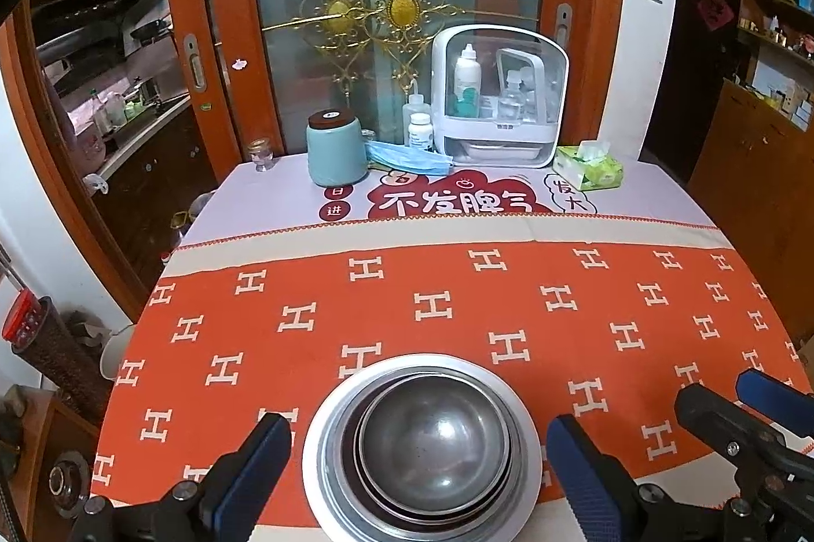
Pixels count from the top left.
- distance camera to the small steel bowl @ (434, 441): 10.4 inches
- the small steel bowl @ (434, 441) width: 4.5 inches
